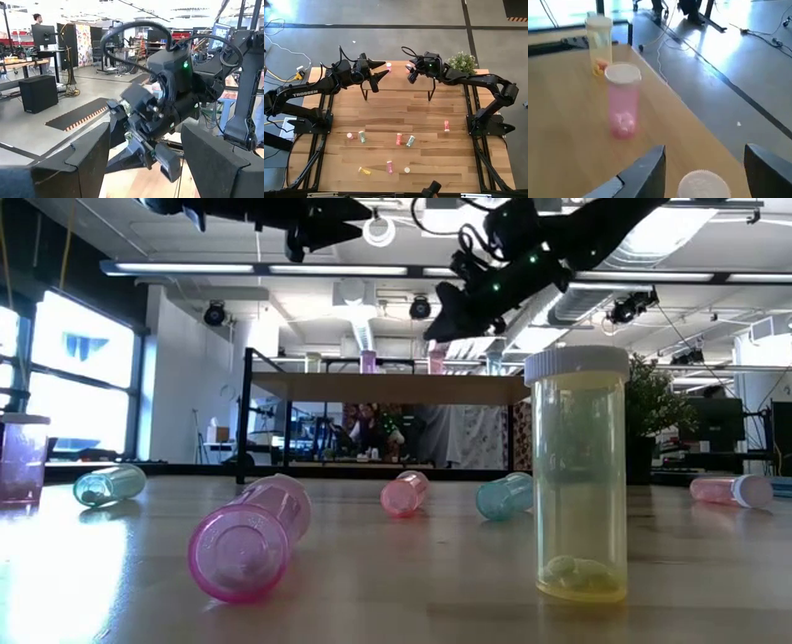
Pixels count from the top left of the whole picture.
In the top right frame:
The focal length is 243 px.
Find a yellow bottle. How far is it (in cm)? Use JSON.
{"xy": [597, 40], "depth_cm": 24.5}
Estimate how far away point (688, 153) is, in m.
0.212
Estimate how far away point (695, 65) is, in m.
2.227
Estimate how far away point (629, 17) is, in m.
2.777
